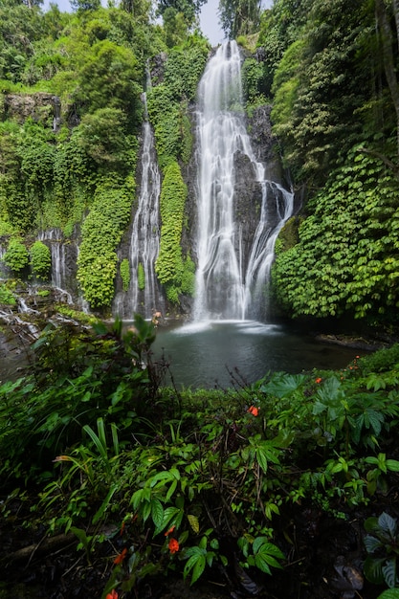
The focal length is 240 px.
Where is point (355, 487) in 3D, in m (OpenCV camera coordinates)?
(0.72, 0.87, 1.12)

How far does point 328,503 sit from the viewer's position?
111cm

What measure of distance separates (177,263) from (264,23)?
18198 millimetres

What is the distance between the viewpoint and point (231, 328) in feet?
30.6

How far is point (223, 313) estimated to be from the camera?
1109 centimetres

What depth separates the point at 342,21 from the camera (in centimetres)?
660

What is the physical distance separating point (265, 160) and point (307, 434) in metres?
14.3

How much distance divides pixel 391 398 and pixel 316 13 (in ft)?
33.9

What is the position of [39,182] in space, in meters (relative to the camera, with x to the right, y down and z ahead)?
(-9.08, -6.66, 13.82)

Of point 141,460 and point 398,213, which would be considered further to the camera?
point 398,213

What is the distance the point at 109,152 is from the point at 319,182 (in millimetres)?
10721

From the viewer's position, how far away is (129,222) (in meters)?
12.9

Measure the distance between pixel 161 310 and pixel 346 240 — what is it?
835cm

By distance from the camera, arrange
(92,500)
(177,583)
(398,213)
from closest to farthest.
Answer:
(177,583) < (92,500) < (398,213)

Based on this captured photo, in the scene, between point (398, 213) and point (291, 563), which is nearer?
point (291, 563)

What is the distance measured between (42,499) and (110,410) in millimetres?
498

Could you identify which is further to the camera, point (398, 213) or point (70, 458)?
point (398, 213)

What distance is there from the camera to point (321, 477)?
45.3 inches

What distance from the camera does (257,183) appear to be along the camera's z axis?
11797 millimetres

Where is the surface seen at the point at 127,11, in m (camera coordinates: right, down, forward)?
(-6.03, -24.25, 20.45)

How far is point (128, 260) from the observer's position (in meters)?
12.5

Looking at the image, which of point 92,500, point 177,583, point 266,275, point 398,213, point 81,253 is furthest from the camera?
point 81,253

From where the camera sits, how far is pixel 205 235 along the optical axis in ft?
42.3
